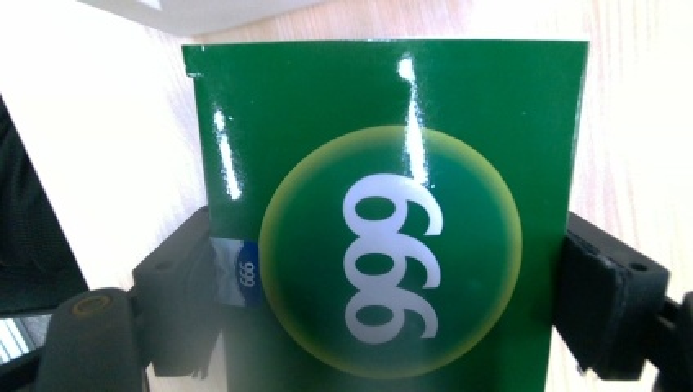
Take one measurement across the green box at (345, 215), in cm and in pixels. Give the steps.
Actual span ≈ 7.5 cm
Edges: (210, 216), (565, 214)
Span in the image = √((565 - 210)² + (216 - 214)²) = 355 px
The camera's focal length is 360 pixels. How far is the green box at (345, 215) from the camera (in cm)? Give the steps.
Distance from the camera = focal length × actual span / span in the image = 360 × 7.5 / 355 = 7.6 cm
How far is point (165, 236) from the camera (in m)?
0.193
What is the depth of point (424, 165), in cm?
7.1
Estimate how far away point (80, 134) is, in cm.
18.0
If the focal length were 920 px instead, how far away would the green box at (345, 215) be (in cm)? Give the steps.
Distance from the camera = focal length × actual span / span in the image = 920 × 7.5 / 355 = 19.4 cm
